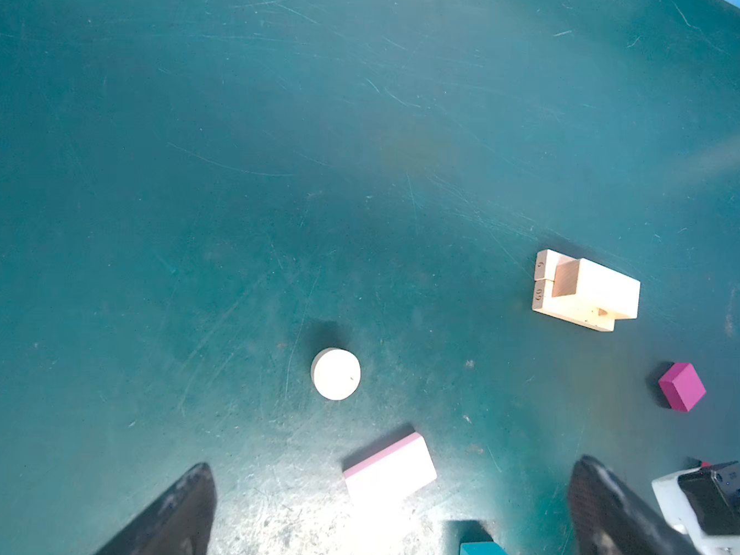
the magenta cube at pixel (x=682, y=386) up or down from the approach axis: Down
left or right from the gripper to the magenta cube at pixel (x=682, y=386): Right
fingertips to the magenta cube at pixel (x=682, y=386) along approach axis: 189 mm
